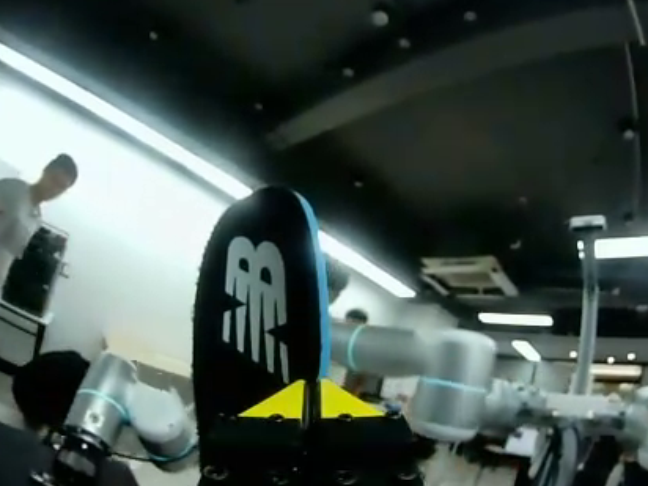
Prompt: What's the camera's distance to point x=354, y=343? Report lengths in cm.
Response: ~60.6 cm

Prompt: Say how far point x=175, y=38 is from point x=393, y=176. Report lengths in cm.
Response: ~270.3 cm

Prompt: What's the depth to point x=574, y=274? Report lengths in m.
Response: ~3.474 m

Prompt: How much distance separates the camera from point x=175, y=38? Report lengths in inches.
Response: ~95.3 in

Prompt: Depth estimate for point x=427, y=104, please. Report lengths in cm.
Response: ~249.7 cm

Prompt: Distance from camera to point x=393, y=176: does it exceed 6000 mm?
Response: no

